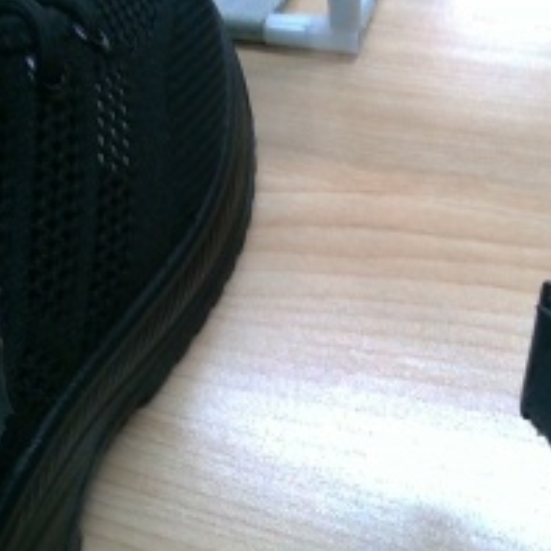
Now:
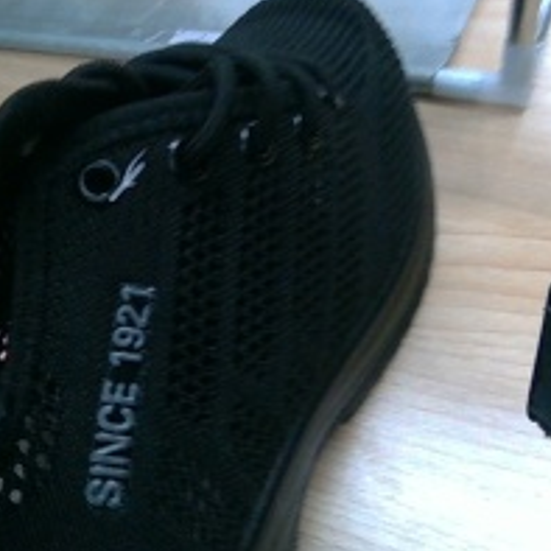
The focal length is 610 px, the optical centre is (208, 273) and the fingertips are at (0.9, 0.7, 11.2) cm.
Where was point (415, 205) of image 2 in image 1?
[223, 161]
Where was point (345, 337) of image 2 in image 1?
[113, 314]
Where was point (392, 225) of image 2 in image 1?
[181, 183]
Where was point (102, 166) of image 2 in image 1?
out of view
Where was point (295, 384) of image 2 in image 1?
[32, 374]
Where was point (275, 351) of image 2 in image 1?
[1, 338]
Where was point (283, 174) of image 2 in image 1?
[13, 129]
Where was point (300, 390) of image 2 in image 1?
[41, 380]
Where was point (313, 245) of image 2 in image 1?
[59, 211]
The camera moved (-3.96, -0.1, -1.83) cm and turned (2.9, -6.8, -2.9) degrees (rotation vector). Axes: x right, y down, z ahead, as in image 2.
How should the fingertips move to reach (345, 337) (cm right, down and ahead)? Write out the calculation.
In image 1: (113, 314)
Lens distortion: small
Corrected for the turn = (113, 314) rotated by (-2.9, 6.8, 2.9) degrees = (183, 342)
Disparity in x = 183 - 345 = -162 px
Pixels from centre = 183 - 208 = -25 px
Depth = (focal length * move right - pixels from centre * move ahead) / disparity = (610 * (-3.96) - (-25) * (-1.83)) / (-162) = (-2415.6 - 45.75) / (-162) = -2461.35 / (-162) = 15.2 cm
Right of the camera = (x - centre x) * depth / focal length = (345 - 208) * 15.2 / 610 = 3.4 cm
Down from the camera = (y - centre y) * depth / focal length = (337 - 273) * 15.2 / 610 = 1.6 cm
Offset = (right, down, depth) - fingertips = (3.4, 1.6, 15.2) - (0.9, 0.7, 11.2) = (2.5, 0.9, 4.0) cm
Between the fingers? no
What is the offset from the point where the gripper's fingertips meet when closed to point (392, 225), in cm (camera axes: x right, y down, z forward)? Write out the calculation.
In image 1: (181, 183)
Lens distortion: small
Corrected for the turn = (181, 183) rotated by (-2.9, 6.8, 2.9) degrees = (257, 215)
Disparity in x = 257 - 392 = -135 px
Pixels from centre = 257 - 208 = 49 px
Depth = (focal length * move right - pixels from centre * move ahead) / disparity = (610 * (-3.96) - 49 * (-1.83)) / (-135) = (-2415.6 - (-89.67)) / (-135) = -2325.93 / (-135) = 17.2 cm
Right of the camera = (x - centre x) * depth / focal length = (392 - 208) * 17.2 / 610 = 5.2 cm
Down from the camera = (y - centre y) * depth / focal length = (225 - 273) * 17.2 / 610 = -1.4 cm
Offset = (right, down, depth) - fingertips = (5.2, -1.4, 17.2) - (0.9, 0.7, 11.2) = (4.3, -2.1, 6.0) cm
Between the fingers? no
